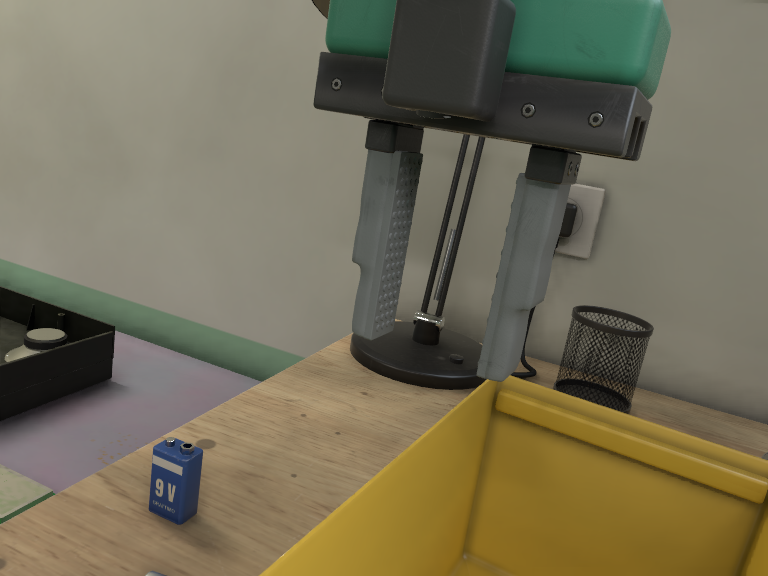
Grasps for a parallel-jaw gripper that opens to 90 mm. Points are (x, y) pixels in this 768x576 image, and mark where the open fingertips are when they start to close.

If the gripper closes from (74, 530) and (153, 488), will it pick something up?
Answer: No

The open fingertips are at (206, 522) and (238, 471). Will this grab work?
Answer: No

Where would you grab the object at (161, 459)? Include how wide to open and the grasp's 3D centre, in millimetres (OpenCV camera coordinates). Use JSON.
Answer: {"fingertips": [[138, 510], [208, 467]], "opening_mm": 60, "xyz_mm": [-128, 123, 384]}

